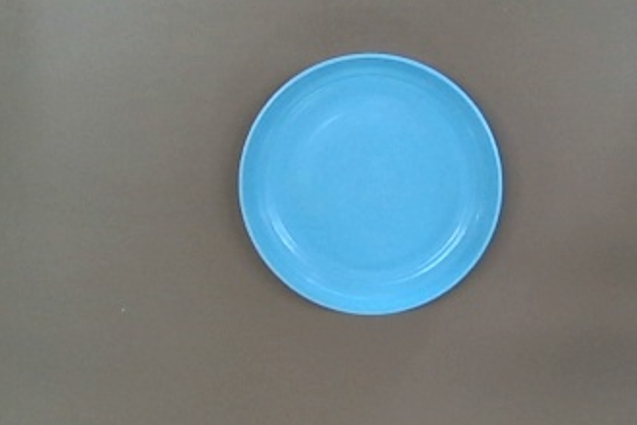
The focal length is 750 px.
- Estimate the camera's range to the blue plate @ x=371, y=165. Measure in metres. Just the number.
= 0.581
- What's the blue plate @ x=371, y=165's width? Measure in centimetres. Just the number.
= 20.0
